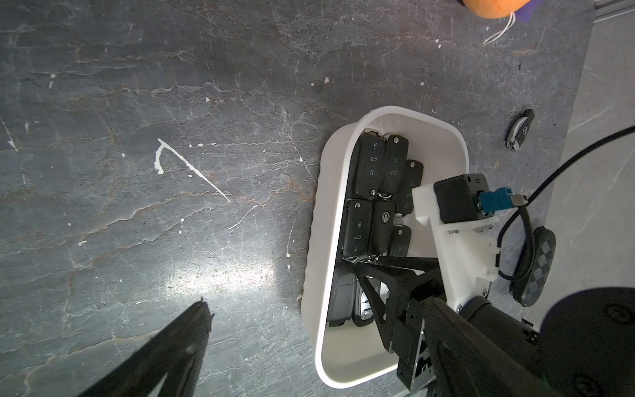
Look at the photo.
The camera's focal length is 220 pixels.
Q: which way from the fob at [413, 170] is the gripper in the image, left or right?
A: Left
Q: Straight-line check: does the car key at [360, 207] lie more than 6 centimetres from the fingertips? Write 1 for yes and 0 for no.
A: 1
